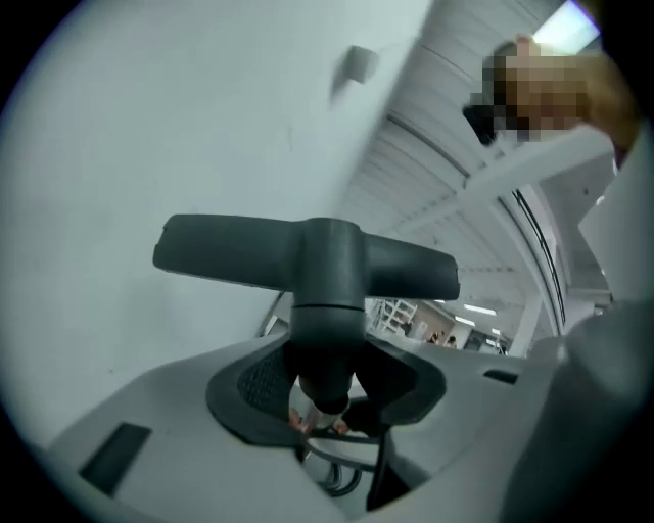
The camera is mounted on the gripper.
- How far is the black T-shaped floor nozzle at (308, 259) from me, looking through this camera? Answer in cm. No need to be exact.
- approx. 8 cm
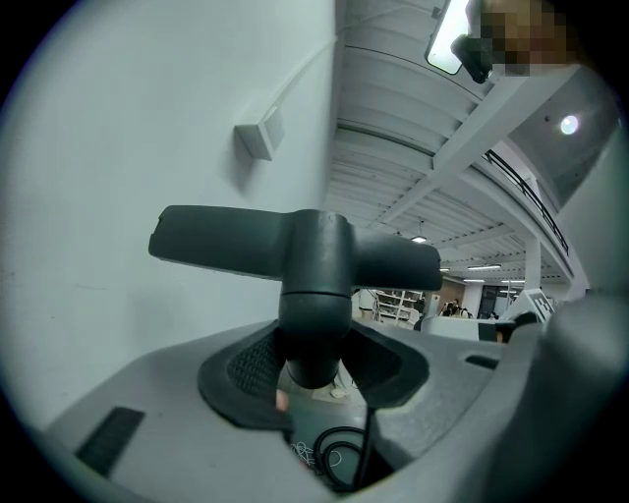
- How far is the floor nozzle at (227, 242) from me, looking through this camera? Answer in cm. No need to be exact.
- approx. 8 cm
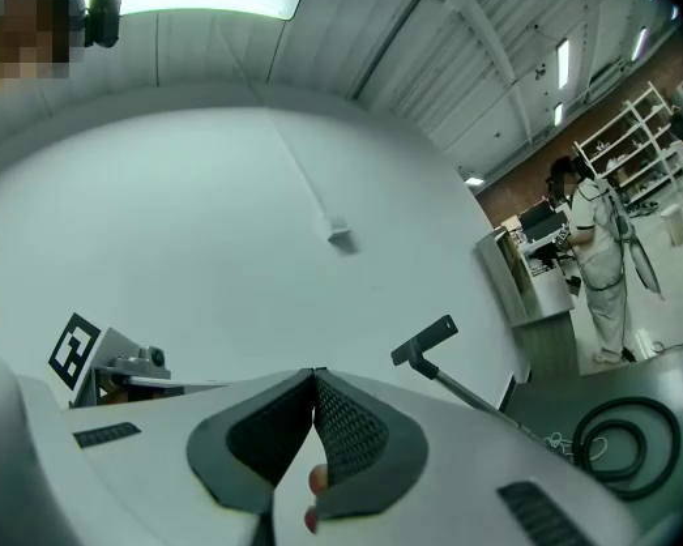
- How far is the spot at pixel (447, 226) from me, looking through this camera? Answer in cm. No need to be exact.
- approx. 118 cm
